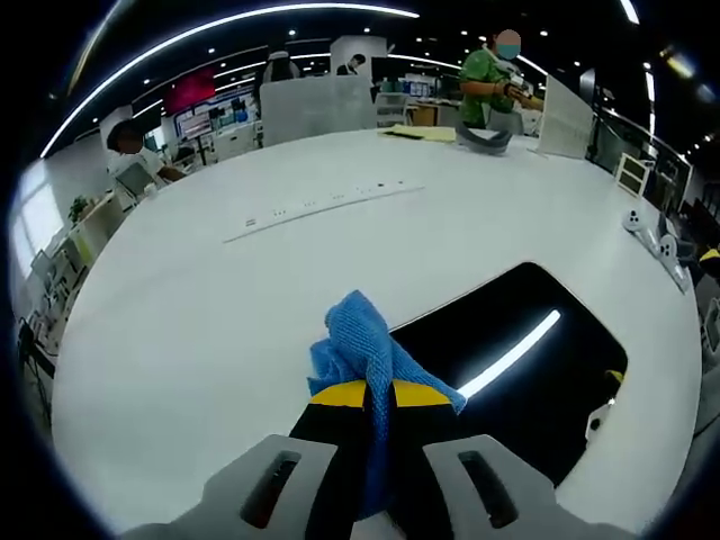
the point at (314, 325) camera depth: 17.0cm
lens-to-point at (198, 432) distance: 10.1cm
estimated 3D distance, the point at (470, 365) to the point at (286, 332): 13.1cm
